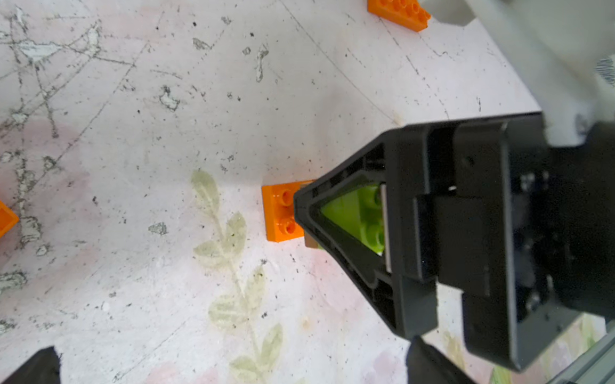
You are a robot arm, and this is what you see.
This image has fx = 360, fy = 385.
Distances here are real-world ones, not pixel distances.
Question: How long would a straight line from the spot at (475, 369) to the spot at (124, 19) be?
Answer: 37.9 cm

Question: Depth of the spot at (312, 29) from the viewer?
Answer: 24.9 cm

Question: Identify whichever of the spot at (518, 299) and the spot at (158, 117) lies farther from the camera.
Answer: The spot at (158, 117)

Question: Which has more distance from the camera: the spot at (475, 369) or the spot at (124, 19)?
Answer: The spot at (475, 369)

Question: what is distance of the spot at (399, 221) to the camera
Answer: 12.3 cm

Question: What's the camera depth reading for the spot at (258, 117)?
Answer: 21.7 cm

